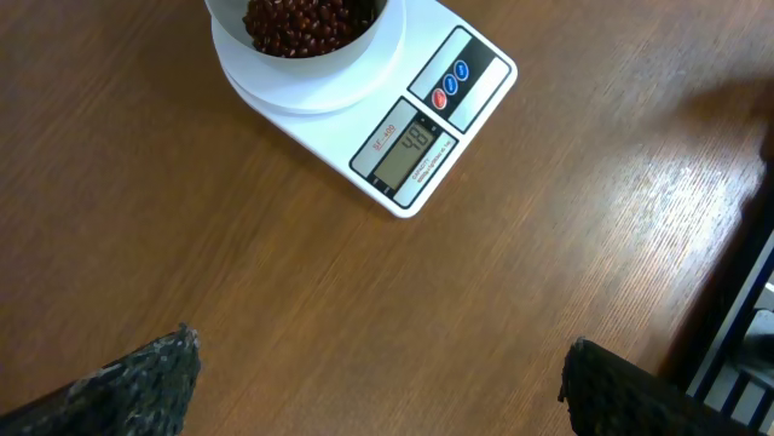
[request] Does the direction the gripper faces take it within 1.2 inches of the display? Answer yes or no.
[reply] Yes
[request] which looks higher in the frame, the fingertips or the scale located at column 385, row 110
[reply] The scale located at column 385, row 110
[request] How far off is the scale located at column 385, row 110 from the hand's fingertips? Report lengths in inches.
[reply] 9.1 inches
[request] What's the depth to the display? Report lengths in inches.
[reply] 11.6 inches
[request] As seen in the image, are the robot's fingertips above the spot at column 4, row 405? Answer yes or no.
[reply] Yes
